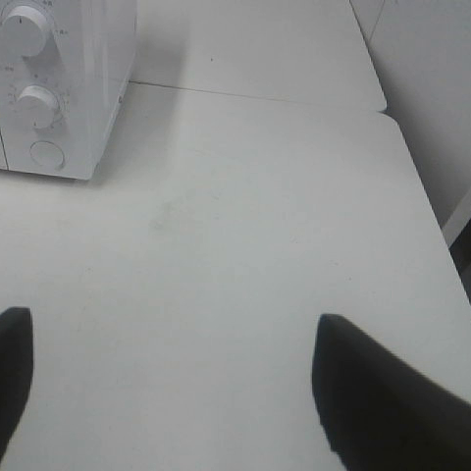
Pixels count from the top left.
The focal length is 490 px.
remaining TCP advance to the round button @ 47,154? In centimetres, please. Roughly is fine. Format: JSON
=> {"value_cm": 40}
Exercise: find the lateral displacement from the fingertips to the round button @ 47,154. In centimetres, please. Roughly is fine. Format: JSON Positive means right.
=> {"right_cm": -13}
